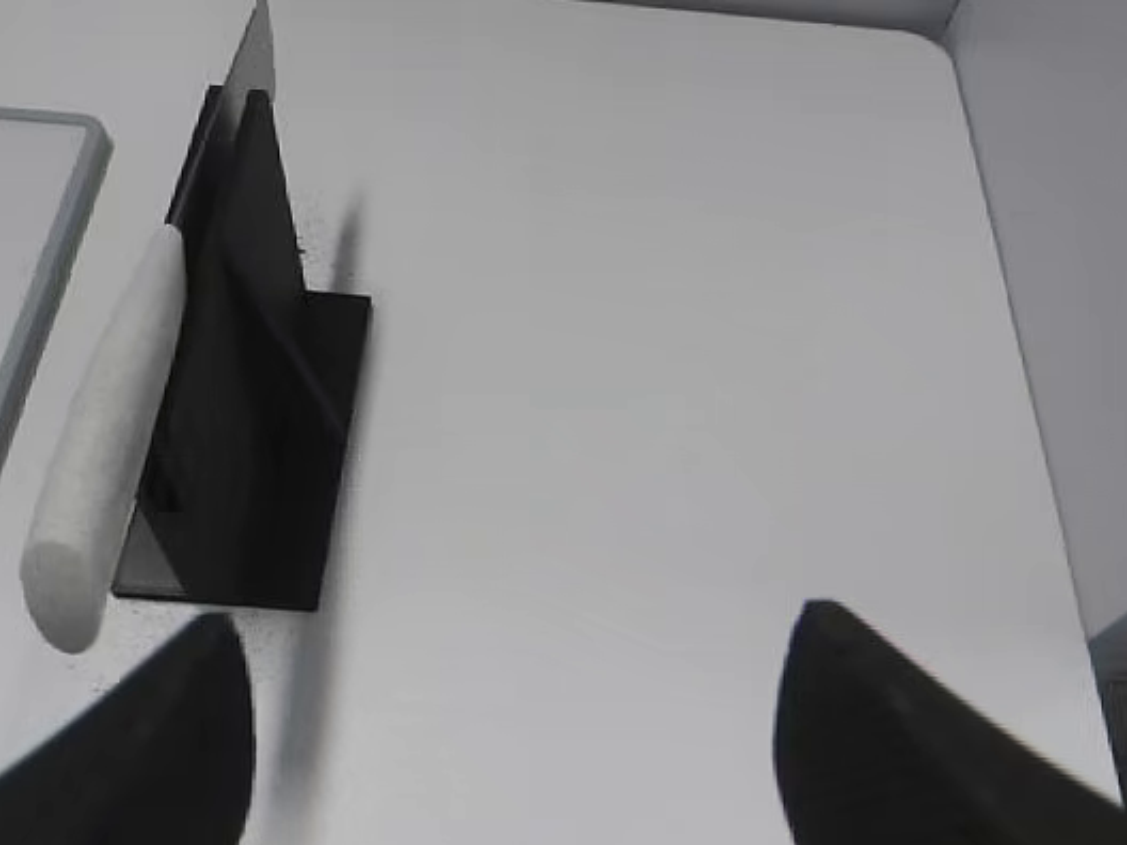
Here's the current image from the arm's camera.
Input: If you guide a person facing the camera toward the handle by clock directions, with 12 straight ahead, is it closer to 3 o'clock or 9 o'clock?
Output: 3 o'clock
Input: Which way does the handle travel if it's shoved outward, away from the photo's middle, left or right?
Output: left
